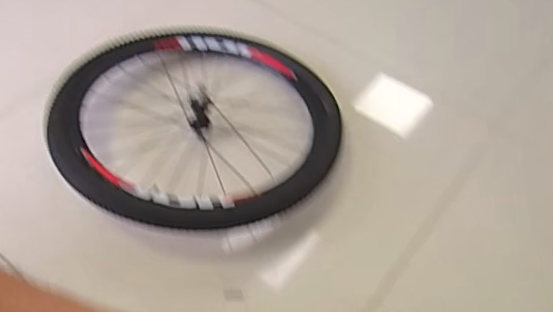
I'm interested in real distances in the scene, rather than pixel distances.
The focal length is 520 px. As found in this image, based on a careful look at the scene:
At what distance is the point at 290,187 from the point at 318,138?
0.12 meters

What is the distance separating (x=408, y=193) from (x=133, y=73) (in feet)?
1.96

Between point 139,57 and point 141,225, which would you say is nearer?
point 141,225

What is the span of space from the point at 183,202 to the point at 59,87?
1.193 ft

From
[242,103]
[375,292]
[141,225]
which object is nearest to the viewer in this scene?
[141,225]

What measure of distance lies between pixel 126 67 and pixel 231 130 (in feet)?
0.85

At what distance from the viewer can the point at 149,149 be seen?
0.92 metres

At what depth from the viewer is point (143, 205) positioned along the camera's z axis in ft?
2.65

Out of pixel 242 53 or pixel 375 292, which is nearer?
pixel 375 292

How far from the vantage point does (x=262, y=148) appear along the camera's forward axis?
0.95m

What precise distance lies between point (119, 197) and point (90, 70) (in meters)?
0.33

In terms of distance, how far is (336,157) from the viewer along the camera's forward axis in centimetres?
92.3

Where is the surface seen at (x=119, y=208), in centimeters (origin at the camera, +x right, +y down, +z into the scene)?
(-24.2, 8.0, 80.6)

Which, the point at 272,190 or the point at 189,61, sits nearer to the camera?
the point at 272,190

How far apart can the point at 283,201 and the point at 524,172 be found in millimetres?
486

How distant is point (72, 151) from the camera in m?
0.86

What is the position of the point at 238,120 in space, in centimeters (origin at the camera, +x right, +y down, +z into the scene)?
(-7.2, -6.8, 99.2)

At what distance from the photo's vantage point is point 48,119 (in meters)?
0.91

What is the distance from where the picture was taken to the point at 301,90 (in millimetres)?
1051

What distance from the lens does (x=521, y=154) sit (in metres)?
1.03

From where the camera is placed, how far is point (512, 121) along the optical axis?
42.94 inches

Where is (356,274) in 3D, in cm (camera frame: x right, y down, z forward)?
(14.2, 21.1, 92.8)

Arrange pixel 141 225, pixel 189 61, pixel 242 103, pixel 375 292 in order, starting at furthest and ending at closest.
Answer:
pixel 189 61
pixel 242 103
pixel 375 292
pixel 141 225
